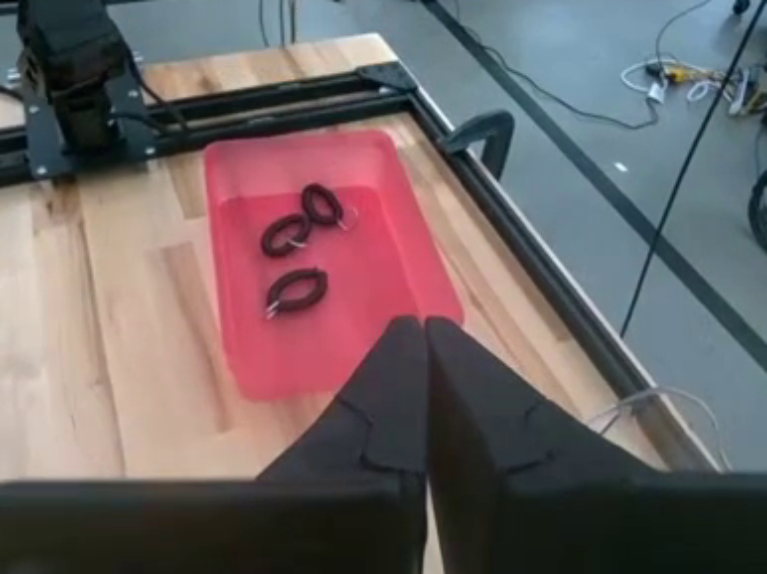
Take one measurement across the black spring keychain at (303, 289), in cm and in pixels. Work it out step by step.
Actual span ≈ 5.6 cm
Endpoints: (266, 299), (326, 283)
Span in the image = √((326 - 266)² + (299 - 283)²) = 62 px
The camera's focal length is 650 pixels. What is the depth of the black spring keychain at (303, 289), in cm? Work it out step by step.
Depth = focal length · actual span / span in the image = 650 · 5.6 / 62 = 58.7 cm
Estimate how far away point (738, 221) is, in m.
1.975
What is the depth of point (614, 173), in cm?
209.9
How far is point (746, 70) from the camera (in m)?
2.562
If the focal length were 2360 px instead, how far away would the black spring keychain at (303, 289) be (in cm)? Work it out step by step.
Depth = focal length · actual span / span in the image = 2360 · 5.6 / 62 = 213.2 cm
